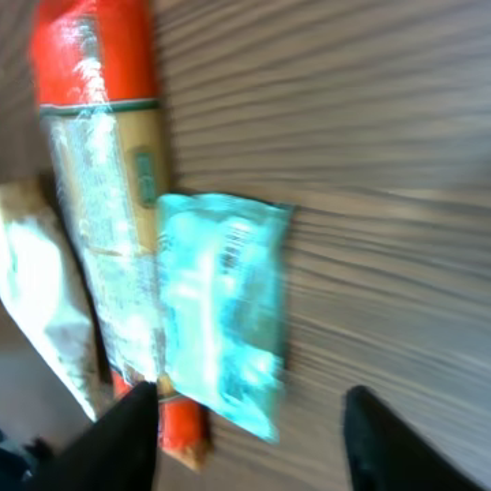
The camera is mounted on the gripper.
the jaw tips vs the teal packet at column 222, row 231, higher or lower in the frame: lower
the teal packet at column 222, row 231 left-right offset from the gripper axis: 1.6 cm to the left
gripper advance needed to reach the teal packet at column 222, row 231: 12.6 cm
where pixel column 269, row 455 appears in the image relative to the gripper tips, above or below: below
